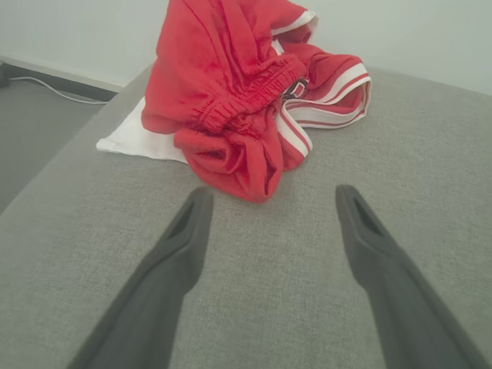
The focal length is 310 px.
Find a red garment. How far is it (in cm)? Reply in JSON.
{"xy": [237, 58], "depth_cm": 25.2}
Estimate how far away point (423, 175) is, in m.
0.295
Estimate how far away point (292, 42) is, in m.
0.300
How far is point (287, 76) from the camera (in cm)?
26.0
